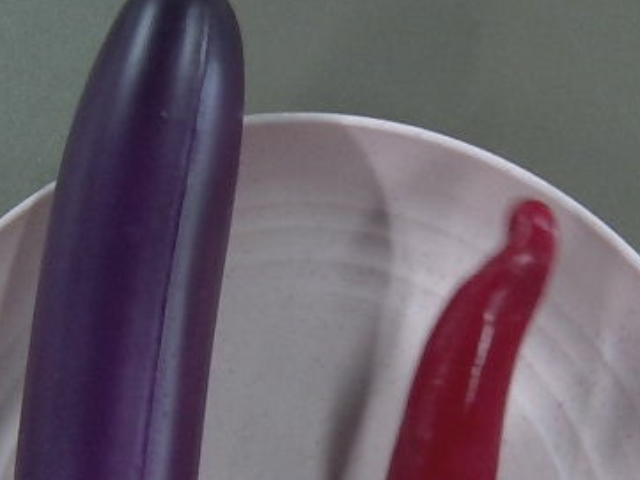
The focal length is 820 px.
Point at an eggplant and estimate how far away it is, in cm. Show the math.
Position in the image: (119, 353)
Edges: (30, 346), (208, 368)
Apparent size = sqrt((208 - 30)^2 + (368 - 346)^2) = 179 px
Actual size: about 3.7 cm
Distance = focal length * actual size / apparent size = 820 * 3.7 / 179 = 16.9 cm
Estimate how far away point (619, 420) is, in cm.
20.9
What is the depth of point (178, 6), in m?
0.173
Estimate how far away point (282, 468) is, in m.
0.220
